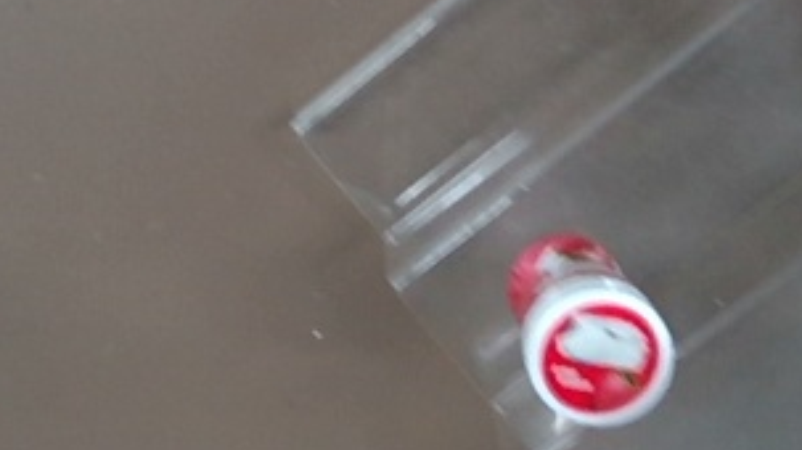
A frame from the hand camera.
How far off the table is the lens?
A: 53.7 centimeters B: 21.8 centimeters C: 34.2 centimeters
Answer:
A
